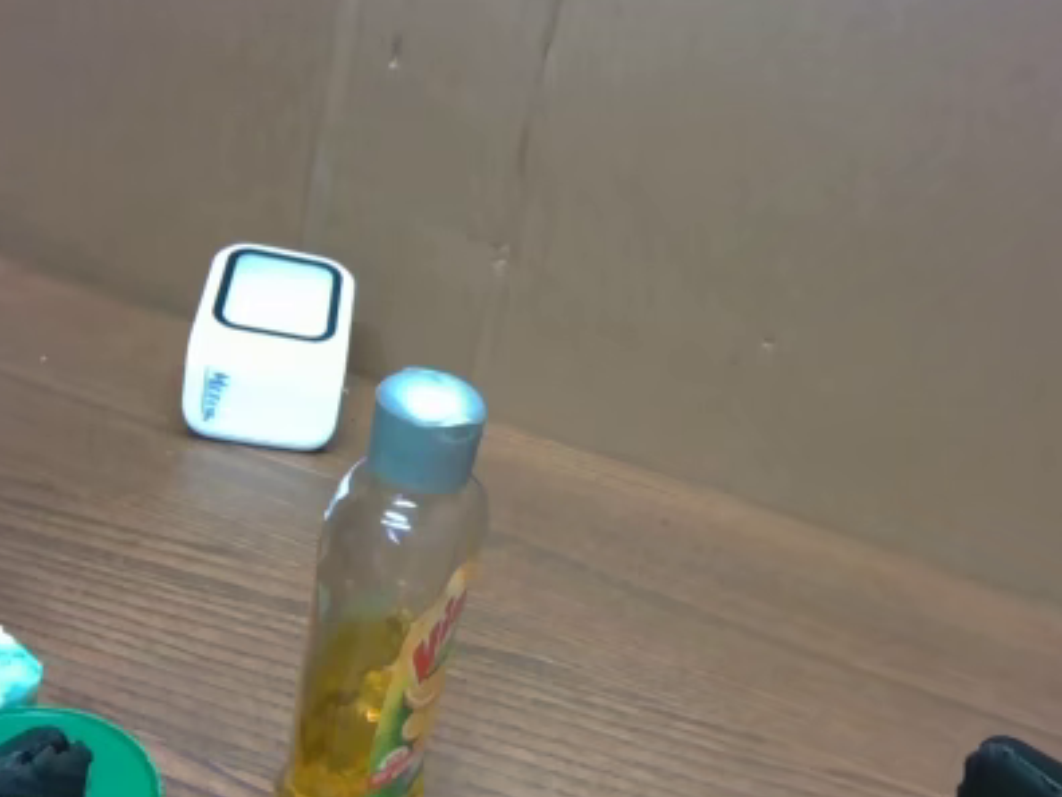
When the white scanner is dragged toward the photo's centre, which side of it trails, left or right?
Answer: Left
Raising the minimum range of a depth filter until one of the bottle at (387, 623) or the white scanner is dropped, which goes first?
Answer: The bottle
